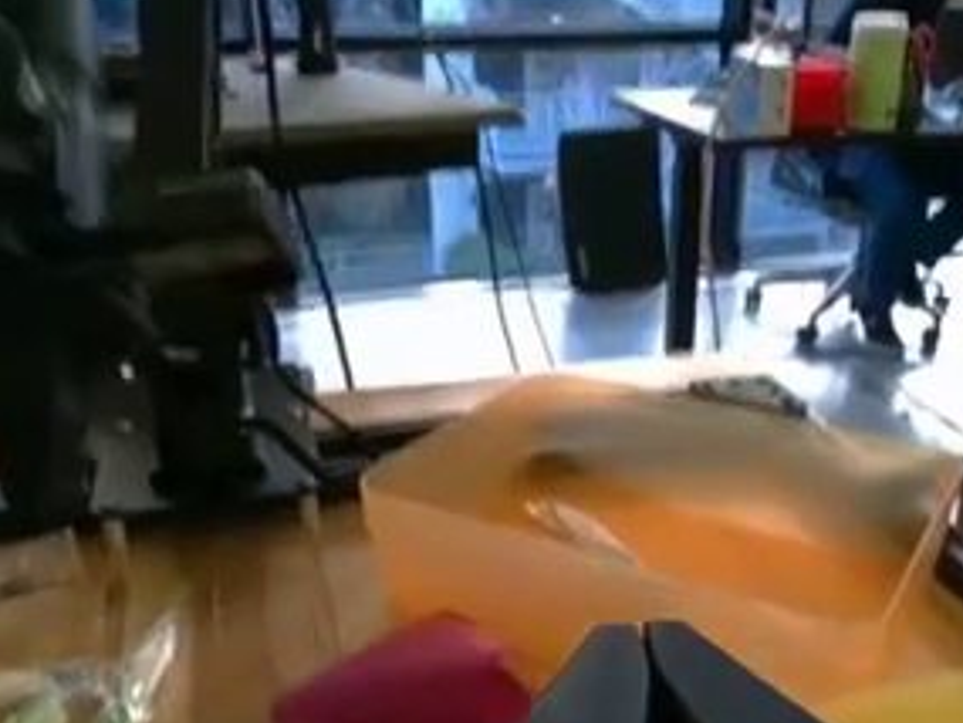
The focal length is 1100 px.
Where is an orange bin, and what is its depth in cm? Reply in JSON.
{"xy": [603, 505], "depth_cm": 63.5}
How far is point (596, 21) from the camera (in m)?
3.649
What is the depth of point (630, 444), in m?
0.650
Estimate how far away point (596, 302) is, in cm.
378.0
